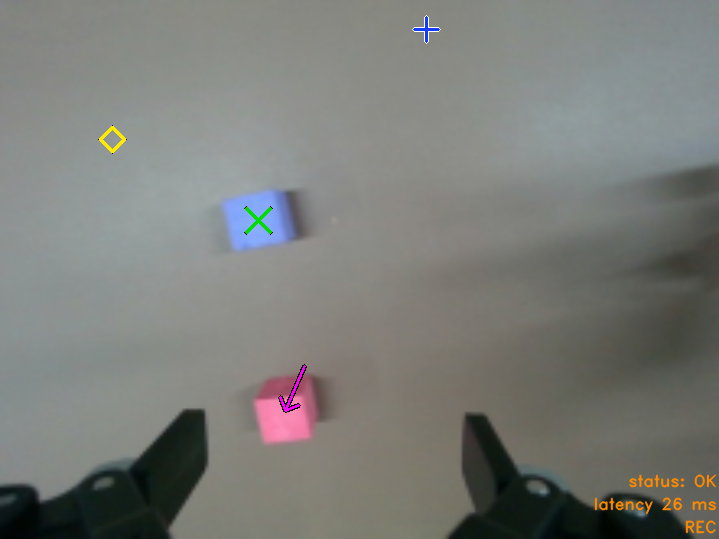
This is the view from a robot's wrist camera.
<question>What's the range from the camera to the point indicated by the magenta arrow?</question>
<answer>Approx. 52.8 cm.</answer>
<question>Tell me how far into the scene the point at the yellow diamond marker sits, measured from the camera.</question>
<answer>Approx. 52.9 cm.</answer>
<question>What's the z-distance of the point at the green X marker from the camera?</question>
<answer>Approx. 48.3 cm.</answer>
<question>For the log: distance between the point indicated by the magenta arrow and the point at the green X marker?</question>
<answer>Approx. 23.0 cm.</answer>
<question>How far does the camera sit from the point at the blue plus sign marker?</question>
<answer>Approx. 49.7 cm.</answer>
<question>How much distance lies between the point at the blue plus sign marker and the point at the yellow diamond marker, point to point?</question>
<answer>Approx. 39.8 cm.</answer>
